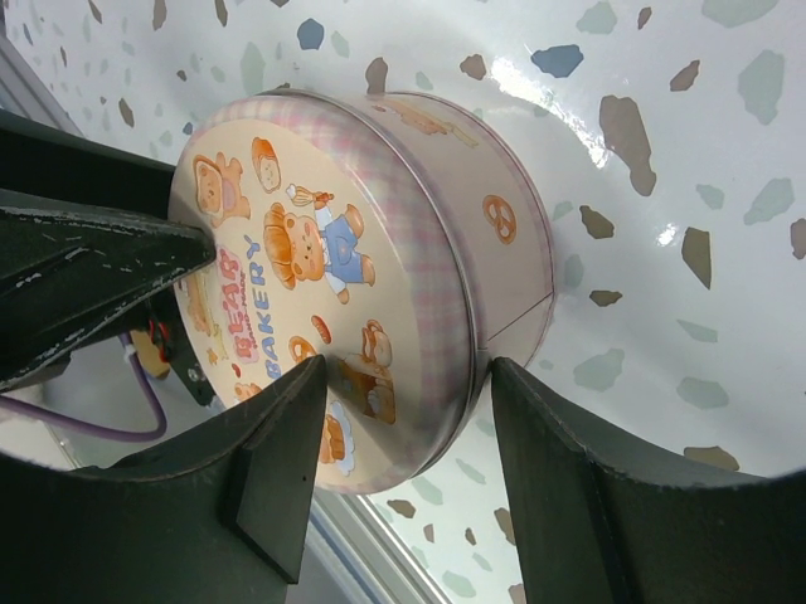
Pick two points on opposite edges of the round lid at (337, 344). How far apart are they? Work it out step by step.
Actual size ≈ 12.1 cm
Edge pixels: (252, 100), (387, 487)
Apparent size = √((387 - 252)² + (487 - 100)²) = 410 px
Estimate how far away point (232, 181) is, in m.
0.15
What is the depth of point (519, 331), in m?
0.15
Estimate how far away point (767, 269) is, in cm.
13.5
